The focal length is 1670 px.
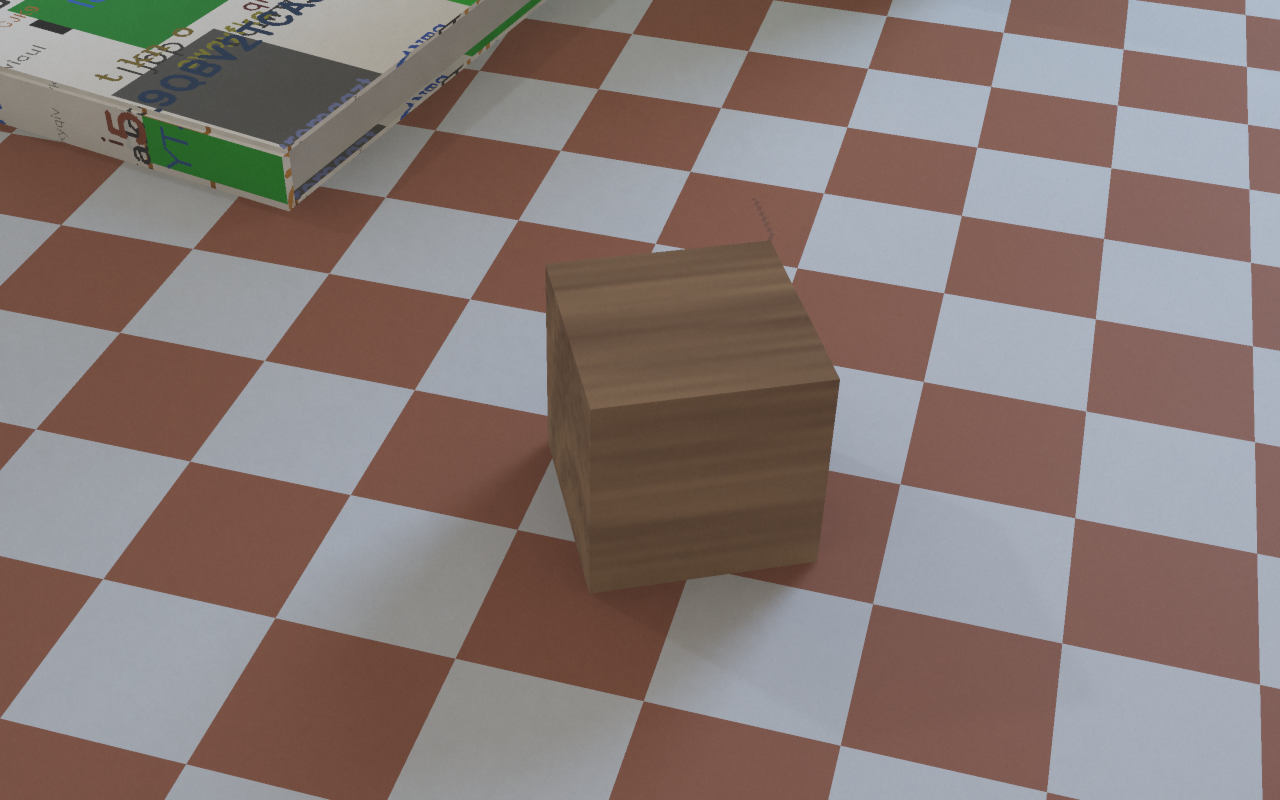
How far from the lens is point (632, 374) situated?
205 mm

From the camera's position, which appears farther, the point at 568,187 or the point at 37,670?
the point at 568,187

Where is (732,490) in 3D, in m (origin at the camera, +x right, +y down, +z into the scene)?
(0.012, 0.012, 0.213)

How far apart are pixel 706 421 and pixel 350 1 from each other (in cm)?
15.9

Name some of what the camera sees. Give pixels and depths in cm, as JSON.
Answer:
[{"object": "block", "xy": [687, 414], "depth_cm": 20.3}]

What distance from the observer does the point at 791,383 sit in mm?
204

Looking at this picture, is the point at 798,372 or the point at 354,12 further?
the point at 354,12

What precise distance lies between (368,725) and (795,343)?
0.070 m

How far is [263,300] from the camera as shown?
268mm

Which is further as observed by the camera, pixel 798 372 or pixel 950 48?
pixel 950 48

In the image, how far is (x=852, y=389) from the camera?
0.254 m

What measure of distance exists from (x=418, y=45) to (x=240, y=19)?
0.036 meters

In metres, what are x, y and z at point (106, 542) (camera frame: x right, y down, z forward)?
(-0.072, 0.019, 0.224)

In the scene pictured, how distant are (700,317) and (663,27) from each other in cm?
14.7

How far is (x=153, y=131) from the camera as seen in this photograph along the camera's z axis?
0.959 feet

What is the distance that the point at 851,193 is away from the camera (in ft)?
0.976

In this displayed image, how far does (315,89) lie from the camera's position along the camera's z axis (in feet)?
0.978

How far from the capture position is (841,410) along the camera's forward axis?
0.250 meters
